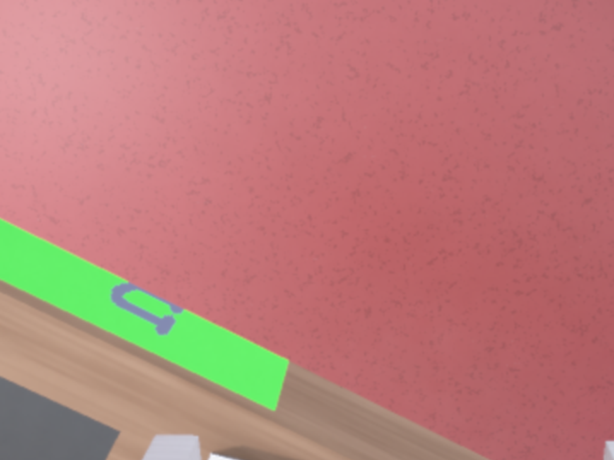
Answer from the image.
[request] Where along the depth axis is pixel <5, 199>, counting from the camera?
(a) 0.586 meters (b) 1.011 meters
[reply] b
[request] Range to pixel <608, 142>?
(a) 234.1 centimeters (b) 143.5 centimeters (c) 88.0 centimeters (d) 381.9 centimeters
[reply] c
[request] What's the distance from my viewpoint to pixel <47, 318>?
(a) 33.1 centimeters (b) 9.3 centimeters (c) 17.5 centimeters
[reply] c
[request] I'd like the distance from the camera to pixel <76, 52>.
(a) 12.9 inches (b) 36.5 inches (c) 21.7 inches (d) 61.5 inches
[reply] b
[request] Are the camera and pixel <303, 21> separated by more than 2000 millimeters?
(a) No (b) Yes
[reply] a
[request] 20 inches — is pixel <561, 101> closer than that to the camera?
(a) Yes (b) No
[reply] b
